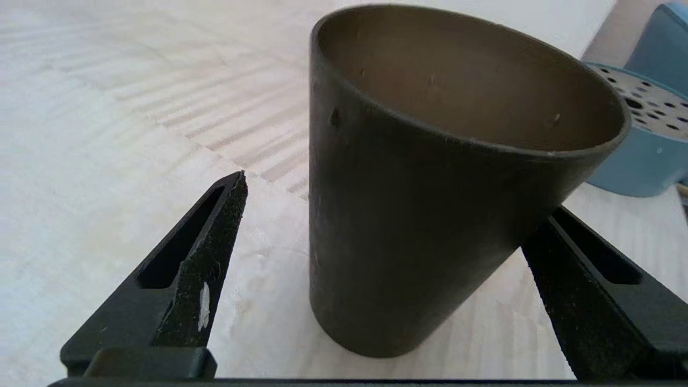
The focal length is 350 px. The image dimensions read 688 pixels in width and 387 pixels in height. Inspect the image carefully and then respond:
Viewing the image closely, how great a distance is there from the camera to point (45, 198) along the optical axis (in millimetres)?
188

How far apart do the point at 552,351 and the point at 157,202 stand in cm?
22.1

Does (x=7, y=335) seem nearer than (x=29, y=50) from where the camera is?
Yes

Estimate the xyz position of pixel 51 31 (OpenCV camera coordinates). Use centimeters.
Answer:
(-27.4, -15.3, 32.2)

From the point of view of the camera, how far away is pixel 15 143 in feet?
0.702

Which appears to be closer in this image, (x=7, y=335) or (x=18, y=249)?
(x=7, y=335)

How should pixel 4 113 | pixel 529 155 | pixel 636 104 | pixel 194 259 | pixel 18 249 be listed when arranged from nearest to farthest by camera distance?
1. pixel 529 155
2. pixel 194 259
3. pixel 18 249
4. pixel 4 113
5. pixel 636 104

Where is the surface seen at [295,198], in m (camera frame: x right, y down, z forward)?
(-0.031, 0.001, 0.216)

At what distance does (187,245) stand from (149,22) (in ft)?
1.209

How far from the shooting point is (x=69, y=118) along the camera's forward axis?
9.38 inches

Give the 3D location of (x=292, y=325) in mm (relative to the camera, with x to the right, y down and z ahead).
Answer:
(-24, 58, 158)

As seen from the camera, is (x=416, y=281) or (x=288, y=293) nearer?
(x=416, y=281)

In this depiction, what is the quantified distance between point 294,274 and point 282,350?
0.038 m

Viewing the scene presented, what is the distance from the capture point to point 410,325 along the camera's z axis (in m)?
0.126

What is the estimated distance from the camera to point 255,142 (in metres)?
0.249

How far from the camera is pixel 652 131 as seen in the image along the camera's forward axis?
0.780 feet

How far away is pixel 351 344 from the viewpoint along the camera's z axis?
14.6 centimetres

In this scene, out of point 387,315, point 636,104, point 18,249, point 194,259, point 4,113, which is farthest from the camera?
point 636,104

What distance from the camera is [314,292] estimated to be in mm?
148

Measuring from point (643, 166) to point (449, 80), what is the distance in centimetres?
21.2

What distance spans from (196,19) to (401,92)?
357 mm

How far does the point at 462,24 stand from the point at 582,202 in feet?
0.647

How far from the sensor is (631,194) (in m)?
0.267
